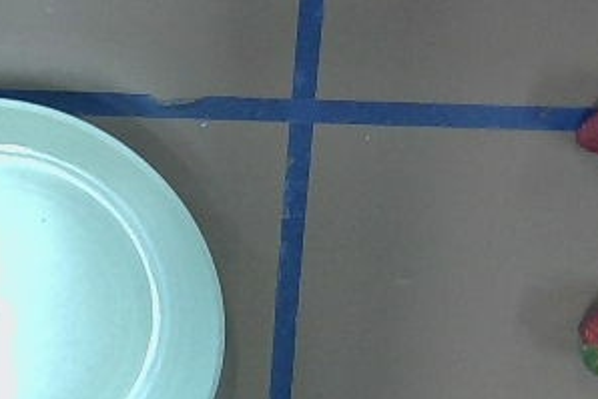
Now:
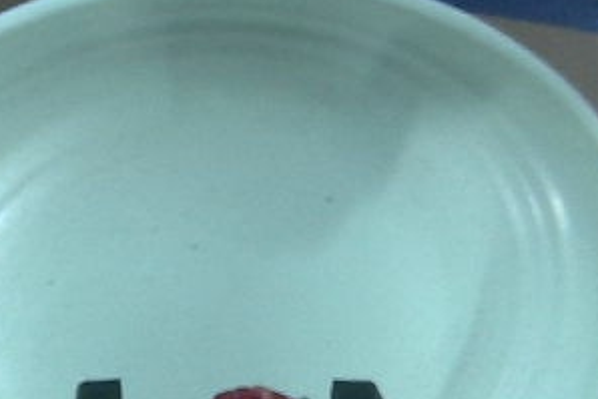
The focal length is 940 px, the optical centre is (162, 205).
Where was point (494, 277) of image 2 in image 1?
[143, 255]
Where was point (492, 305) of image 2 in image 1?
[149, 273]
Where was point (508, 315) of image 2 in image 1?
[159, 277]
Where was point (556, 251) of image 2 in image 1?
[164, 232]
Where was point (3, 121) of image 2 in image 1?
out of view
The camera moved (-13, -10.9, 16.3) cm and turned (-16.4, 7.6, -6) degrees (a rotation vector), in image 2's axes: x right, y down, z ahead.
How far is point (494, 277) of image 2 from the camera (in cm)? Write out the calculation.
Match in image 1: (143, 255)
Lens distortion: small
Without the rotation = (143, 255) rotated by (16.4, -7.6, 6) degrees = (24, -28)
Disparity in x = 24 - 494 = -470 px
Pixels from centre = 24 - 162 = -138 px
Depth = (focal length * move right - pixels from centre * move ahead) / disparity = (940 * (-13) - (-138) * 16.3) / (-470) = (-12220 - (-2249.4)) / (-470) = -9970.6 / (-470) = 21.2 cm
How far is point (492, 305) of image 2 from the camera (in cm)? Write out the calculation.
Match in image 1: (149, 273)
Lens distortion: small
Without the rotation = (149, 273) rotated by (16.4, -7.6, 6) degrees = (28, -9)
Disparity in x = 28 - 492 = -464 px
Pixels from centre = 28 - 162 = -134 px
Depth = (focal length * move right - pixels from centre * move ahead) / disparity = (940 * (-13) - (-134) * 16.3) / (-464) = (-12220 - (-2184.2)) / (-464) = -10035.8 / (-464) = 21.6 cm
